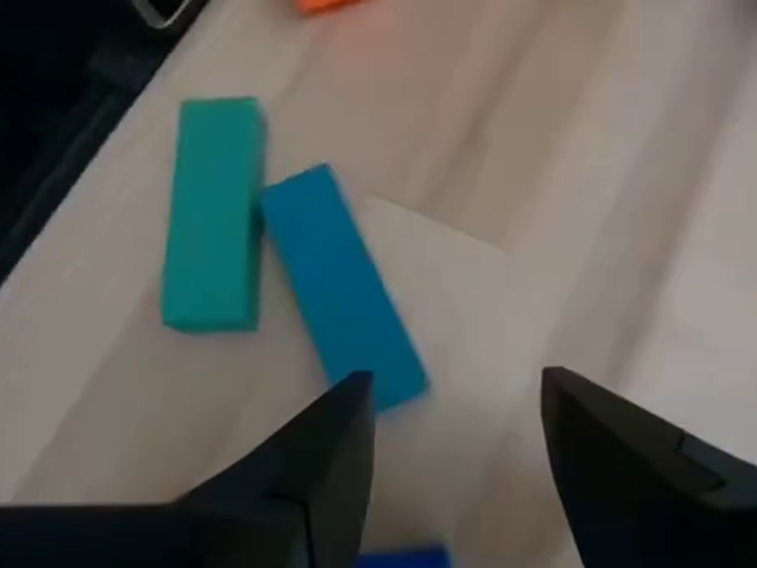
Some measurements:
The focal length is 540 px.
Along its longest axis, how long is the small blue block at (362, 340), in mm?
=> 73 millimeters
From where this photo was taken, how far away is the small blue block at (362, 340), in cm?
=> 14.5 centimeters
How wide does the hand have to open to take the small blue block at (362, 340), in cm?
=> 2.4 centimeters
